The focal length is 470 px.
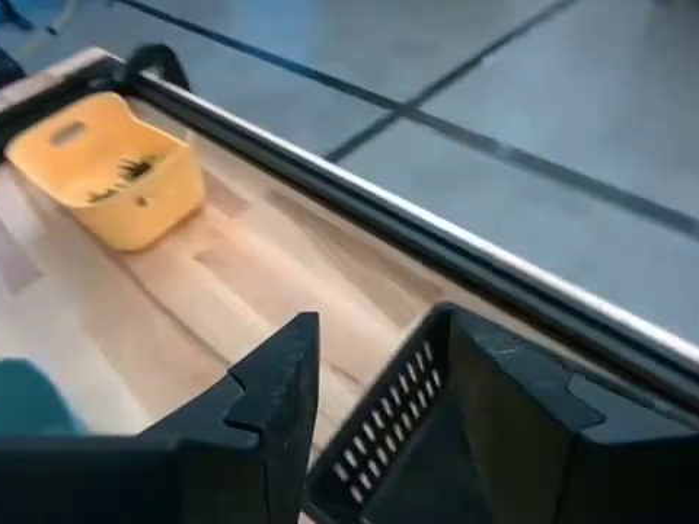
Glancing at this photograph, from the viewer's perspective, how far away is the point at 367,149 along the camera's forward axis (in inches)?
72.60

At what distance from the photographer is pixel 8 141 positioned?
0.488 metres

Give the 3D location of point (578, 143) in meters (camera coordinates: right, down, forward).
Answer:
(0.826, -0.428, 1.693)

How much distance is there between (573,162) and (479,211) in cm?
40.6

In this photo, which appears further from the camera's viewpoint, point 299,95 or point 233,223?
point 299,95

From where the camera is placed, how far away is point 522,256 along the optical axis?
1.388 metres

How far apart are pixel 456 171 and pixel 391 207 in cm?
142.5

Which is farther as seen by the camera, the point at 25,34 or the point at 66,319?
the point at 25,34

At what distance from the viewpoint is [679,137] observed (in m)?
1.630

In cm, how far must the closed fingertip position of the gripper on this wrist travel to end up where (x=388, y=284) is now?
20.0

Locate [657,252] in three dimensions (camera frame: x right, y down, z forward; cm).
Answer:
(87.3, -2.7, 133.0)

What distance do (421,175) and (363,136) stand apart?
35.9cm

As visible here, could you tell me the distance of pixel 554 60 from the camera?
208.3cm

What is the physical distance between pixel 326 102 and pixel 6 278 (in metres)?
1.896

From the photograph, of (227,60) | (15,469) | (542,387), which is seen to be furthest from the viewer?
(227,60)

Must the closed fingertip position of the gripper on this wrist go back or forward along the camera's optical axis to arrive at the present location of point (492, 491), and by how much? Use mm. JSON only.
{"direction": "back", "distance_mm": 25}

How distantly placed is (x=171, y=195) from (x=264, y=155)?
3.48 inches

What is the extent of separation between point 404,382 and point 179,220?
23.8 cm

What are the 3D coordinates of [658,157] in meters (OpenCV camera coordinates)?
(1.044, -0.351, 1.579)

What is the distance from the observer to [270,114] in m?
2.126

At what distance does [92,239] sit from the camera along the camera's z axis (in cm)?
38.3

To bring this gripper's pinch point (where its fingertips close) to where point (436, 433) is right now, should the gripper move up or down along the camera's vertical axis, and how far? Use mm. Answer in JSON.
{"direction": "down", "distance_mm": 68}

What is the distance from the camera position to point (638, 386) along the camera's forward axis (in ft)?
0.775

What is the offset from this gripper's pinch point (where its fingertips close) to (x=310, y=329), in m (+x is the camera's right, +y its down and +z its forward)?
(-0.018, -0.004, -0.013)

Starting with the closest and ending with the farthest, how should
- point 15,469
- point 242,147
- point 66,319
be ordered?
1. point 15,469
2. point 66,319
3. point 242,147

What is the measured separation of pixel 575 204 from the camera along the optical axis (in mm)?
1495

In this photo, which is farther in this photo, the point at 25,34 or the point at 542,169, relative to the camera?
the point at 25,34
